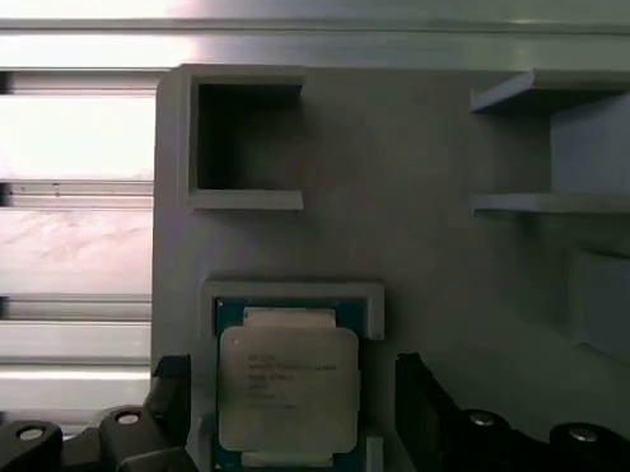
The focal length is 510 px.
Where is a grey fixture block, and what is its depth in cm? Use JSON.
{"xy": [600, 115], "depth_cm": 14.6}
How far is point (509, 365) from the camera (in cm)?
16.9
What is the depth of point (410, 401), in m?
0.13
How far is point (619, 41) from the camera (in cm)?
18.0
